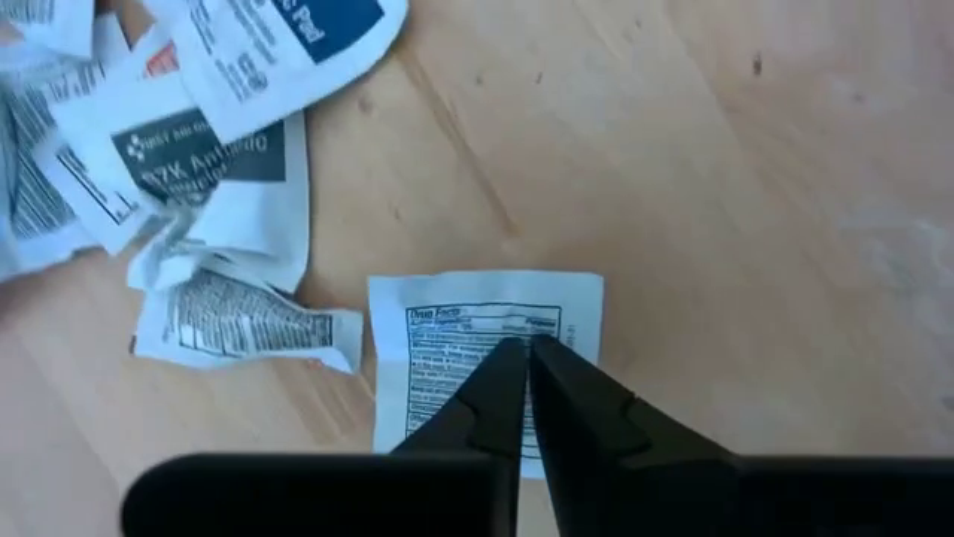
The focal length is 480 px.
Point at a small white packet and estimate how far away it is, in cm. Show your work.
Pixel: (216, 321)
Edge pixels: (142, 312), (362, 321)
Apparent span = √((362 − 142)² + (321 − 312)²) = 220 px
Actual span ≈ 4.2 cm
Depth = focal length × actual span / apparent span = 480 × 4.2 / 220 = 9.2 cm
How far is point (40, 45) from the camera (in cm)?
8.2
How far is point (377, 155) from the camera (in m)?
0.08
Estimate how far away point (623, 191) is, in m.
0.08
